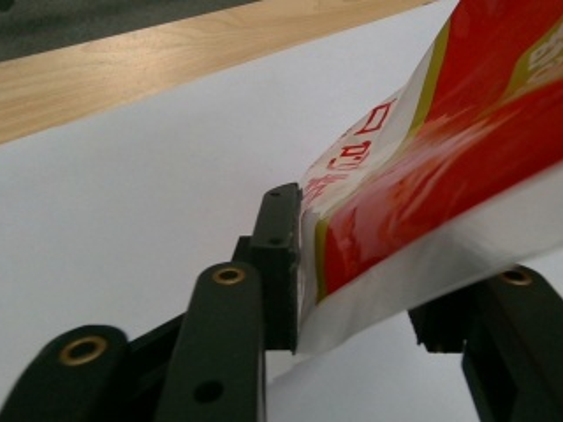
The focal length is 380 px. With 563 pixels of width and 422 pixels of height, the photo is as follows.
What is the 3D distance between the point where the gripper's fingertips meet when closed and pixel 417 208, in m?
0.042

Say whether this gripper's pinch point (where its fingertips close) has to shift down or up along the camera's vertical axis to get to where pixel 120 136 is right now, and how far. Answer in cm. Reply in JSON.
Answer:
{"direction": "up", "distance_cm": 4.7}

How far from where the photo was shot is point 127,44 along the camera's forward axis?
11.67 inches

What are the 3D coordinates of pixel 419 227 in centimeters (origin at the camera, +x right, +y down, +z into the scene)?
(2.5, 0.3, 6.8)

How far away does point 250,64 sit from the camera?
0.283 m

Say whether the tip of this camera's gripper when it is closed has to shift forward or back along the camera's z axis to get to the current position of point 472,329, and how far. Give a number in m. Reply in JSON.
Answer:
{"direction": "back", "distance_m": 0.040}

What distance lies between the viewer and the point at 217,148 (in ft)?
0.795

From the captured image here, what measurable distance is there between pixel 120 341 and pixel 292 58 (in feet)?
0.888

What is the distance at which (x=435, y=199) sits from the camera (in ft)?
0.217

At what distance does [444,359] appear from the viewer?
7.99 inches

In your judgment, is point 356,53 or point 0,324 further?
point 356,53

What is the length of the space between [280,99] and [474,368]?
0.232 metres

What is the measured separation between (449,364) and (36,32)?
147.7 centimetres

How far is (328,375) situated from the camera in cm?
18.9

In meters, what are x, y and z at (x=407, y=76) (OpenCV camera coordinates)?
(0.104, -0.111, 0.309)

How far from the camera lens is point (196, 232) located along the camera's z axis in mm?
214

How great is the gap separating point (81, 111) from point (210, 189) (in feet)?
0.359

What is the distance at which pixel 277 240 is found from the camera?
0.297ft

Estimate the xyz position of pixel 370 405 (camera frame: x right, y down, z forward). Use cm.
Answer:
(4.4, 9.7, 18.6)

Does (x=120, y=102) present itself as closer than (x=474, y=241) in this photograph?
No

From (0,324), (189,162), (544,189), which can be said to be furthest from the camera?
(189,162)

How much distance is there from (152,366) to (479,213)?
63 millimetres

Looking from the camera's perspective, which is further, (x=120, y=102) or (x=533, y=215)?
(x=120, y=102)

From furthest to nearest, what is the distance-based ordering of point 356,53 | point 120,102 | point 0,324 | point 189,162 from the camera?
point 356,53 > point 120,102 > point 189,162 > point 0,324

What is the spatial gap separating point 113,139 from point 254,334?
0.674ft

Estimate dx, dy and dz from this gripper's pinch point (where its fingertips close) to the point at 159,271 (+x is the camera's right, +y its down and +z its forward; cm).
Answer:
(-8.0, 2.9, 9.0)

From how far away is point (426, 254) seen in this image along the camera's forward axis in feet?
0.221
